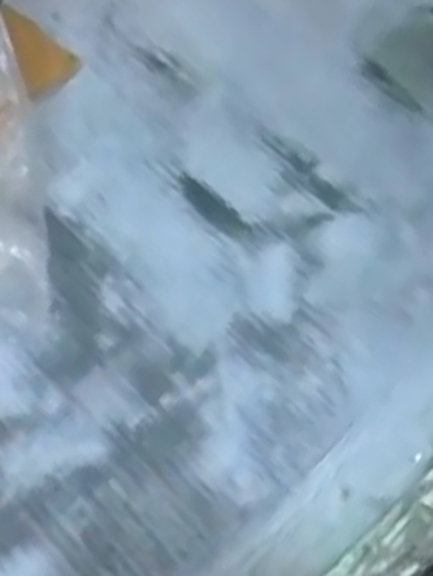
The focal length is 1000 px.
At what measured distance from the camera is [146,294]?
1.668ft

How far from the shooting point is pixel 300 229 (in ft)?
1.750

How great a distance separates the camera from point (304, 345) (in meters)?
0.492

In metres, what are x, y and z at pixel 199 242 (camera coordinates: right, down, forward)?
(-0.009, -0.024, 0.528)

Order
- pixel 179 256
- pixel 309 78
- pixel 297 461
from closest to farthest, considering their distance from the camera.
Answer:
pixel 297 461, pixel 179 256, pixel 309 78

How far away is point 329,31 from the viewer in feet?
2.082

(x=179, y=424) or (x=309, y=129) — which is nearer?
(x=179, y=424)

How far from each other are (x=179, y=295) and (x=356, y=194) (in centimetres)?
11.7

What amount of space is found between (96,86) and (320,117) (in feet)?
0.439

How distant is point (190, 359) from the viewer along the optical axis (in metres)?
0.483

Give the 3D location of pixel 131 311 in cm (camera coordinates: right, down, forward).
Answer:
(-4.1, 1.1, 50.2)

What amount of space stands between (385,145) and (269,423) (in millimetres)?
189

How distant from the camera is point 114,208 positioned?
21.26 inches

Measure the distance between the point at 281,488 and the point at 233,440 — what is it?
0.103 feet

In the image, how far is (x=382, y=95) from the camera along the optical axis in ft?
1.941

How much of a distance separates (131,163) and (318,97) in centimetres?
12.1

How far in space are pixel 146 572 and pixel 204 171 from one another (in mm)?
218

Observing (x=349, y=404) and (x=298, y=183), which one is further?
(x=298, y=183)

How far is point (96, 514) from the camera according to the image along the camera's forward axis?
1.457ft

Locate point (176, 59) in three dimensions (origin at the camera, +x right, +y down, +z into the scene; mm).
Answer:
(-25, -139, 604)

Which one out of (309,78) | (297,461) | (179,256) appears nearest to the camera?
(297,461)

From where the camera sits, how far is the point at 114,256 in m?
0.520

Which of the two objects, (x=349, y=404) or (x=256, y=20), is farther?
(x=256, y=20)
